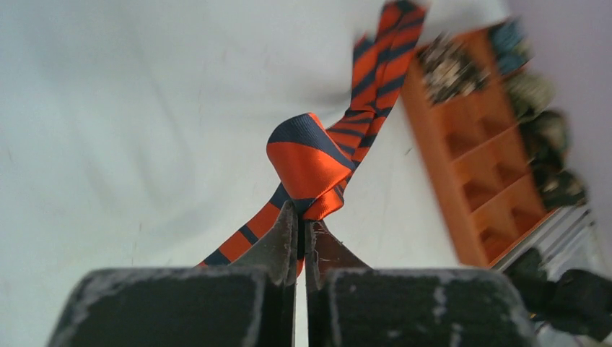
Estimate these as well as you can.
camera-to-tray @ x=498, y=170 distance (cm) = 50
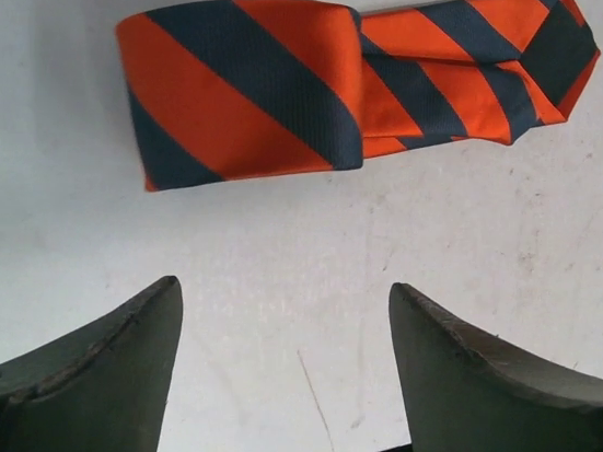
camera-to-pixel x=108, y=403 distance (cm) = 9
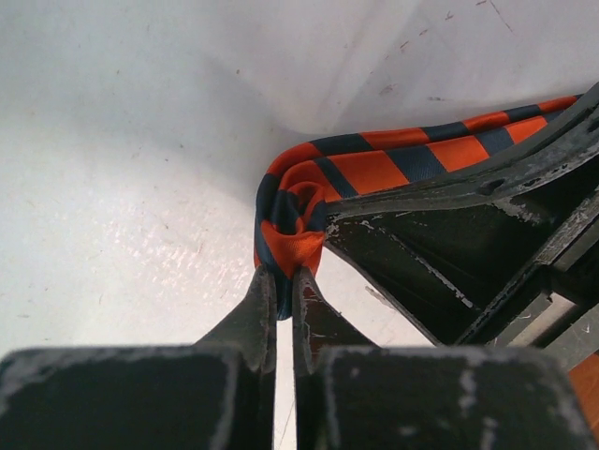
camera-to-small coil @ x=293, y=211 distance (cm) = 15
